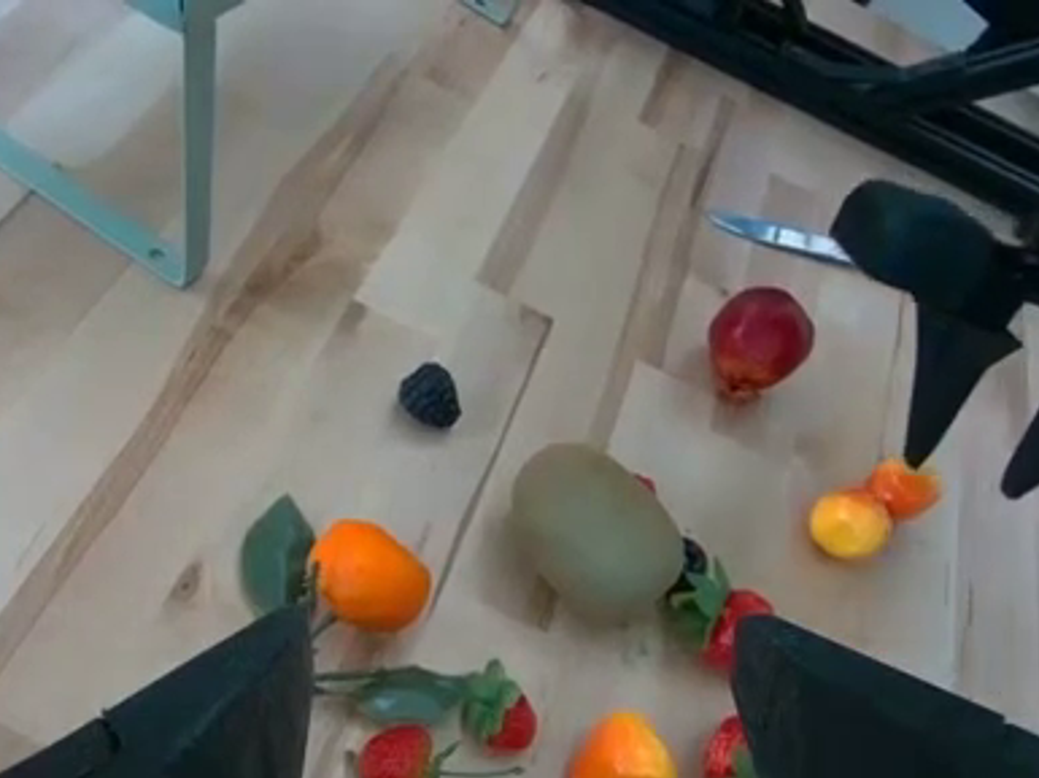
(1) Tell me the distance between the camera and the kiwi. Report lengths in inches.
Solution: ~12.5 inches
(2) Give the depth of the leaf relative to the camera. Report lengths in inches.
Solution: ~12.4 inches
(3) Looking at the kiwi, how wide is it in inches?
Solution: ~2.9 inches
